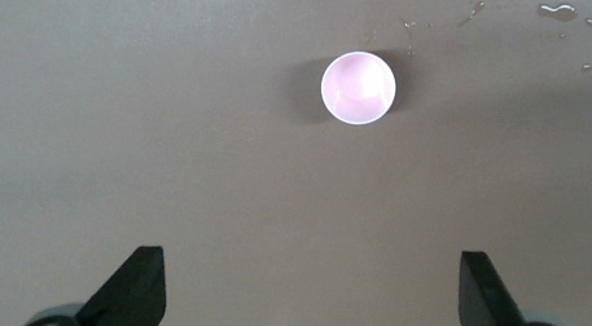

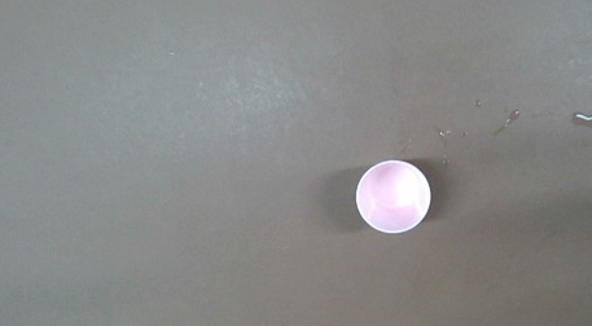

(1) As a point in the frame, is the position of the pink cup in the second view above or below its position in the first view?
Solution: below
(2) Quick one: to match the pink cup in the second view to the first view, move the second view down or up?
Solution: up
